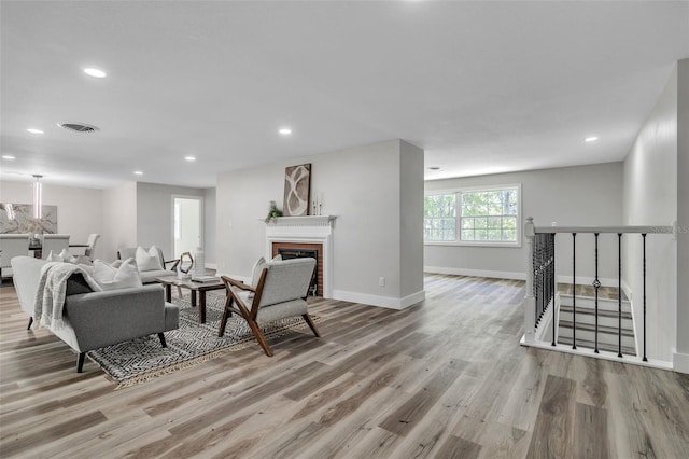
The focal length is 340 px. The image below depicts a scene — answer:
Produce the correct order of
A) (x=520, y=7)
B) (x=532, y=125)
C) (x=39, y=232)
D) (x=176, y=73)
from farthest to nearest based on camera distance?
(x=39, y=232)
(x=532, y=125)
(x=176, y=73)
(x=520, y=7)

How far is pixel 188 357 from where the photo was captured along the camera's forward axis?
9.66 ft

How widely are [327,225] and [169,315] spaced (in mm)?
2837

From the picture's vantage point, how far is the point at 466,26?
2.11m

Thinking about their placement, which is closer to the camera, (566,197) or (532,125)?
(532,125)

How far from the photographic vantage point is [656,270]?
321 centimetres

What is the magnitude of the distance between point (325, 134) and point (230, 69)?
1.92 metres

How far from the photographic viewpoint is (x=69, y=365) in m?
2.78

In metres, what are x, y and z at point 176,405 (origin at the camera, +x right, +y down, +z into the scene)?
(-1.07, 1.12, 2.15)

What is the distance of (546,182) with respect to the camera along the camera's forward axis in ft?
22.9

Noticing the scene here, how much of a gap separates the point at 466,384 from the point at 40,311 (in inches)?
139

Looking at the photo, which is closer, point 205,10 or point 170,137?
point 205,10

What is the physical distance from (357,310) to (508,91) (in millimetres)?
3142

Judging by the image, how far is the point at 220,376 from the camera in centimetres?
258

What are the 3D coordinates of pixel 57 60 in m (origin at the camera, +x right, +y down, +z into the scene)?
(-2.11, -1.24, 2.48)

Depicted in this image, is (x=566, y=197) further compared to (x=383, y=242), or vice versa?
(x=566, y=197)

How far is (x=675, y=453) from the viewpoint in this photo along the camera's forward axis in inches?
66.1

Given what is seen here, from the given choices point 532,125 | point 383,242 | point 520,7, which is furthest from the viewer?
point 383,242

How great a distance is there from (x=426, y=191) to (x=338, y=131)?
15.6ft

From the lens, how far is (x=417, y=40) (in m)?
2.26

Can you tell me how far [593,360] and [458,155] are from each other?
3.73 m

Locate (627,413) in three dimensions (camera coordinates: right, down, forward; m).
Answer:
(1.71, 1.11, 2.04)

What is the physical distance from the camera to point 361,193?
514 centimetres
